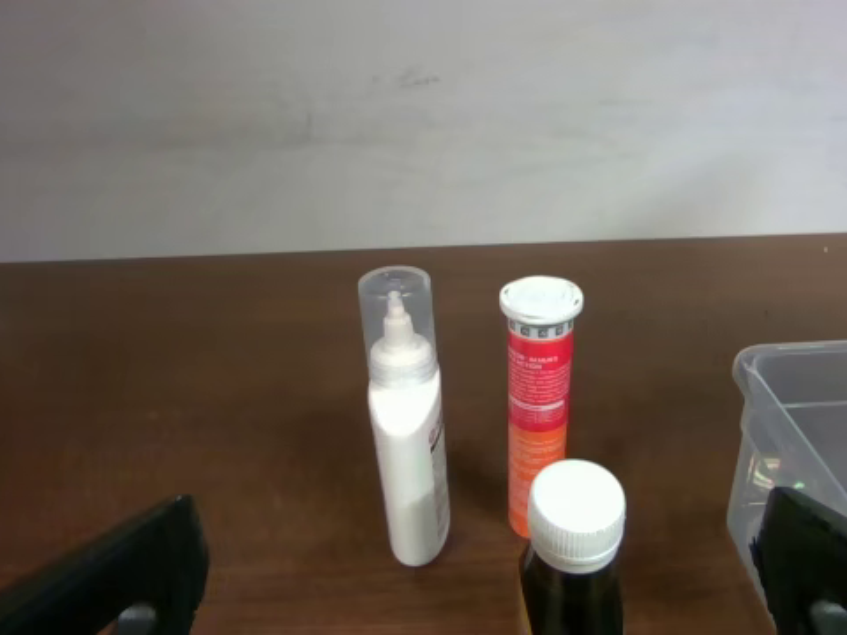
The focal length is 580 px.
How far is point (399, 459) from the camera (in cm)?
24.4
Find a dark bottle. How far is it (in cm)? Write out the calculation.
Location: (577, 501)
Edge pixels: (526, 547), (616, 548)
Size in the image = √((616 − 526)² + (548 − 547)²) = 90 px
Physical size ≈ 2.8 cm
Distance from the camera = focal length × physical size / size in the image = 580 × 2.8 / 90 = 18.0 cm
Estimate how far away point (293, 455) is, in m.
0.355
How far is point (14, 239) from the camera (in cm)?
61.1
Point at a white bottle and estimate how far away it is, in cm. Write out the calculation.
Location: (404, 395)
Edge pixels: (373, 431), (441, 425)
Size in the image = √((441 − 373)² + (431 − 425)²) = 68 px
Physical size ≈ 2.9 cm
Distance from the camera = focal length × physical size / size in the image = 580 × 2.9 / 68 = 24.7 cm
